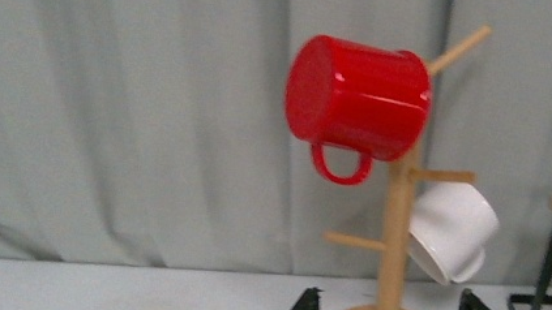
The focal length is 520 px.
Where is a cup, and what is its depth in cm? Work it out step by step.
Position in the image: (359, 98)
Opposite edges: (285, 100), (423, 127)
Span in pixels = √((423 - 285)² + (127 - 100)²) = 141 px
Real span ≈ 8.9 cm
Depth = focal length · real span / span in pixels = 520 · 8.9 / 141 = 32.8 cm
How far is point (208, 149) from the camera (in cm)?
47.2
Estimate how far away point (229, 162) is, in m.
0.48
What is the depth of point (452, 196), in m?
0.42
